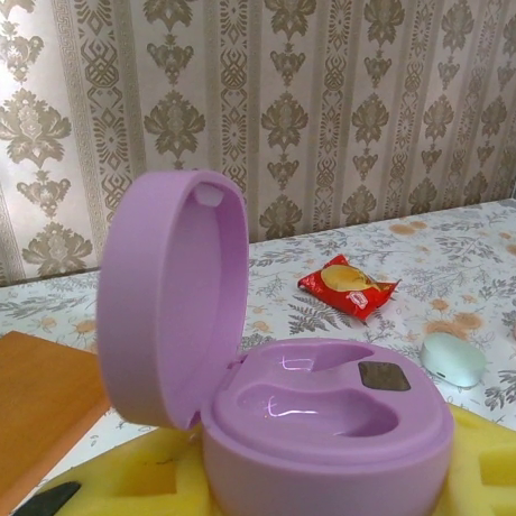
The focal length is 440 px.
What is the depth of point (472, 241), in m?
0.683
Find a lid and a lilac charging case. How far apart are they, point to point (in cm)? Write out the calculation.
Lid: at (163, 243), depth ≈ 5.1 cm
Lilac charging case: at (326, 438), depth ≈ 5.5 cm
Gap in the image plane ≈ 3.1 cm
Depth gap = 5.5 - 5.1 = 0.4 cm
Distance = √(gap in the image plane² + depth gap²) = √(3.1² + 0.4²) = 3.1 cm
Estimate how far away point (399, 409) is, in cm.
6.6
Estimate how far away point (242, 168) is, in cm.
56.8
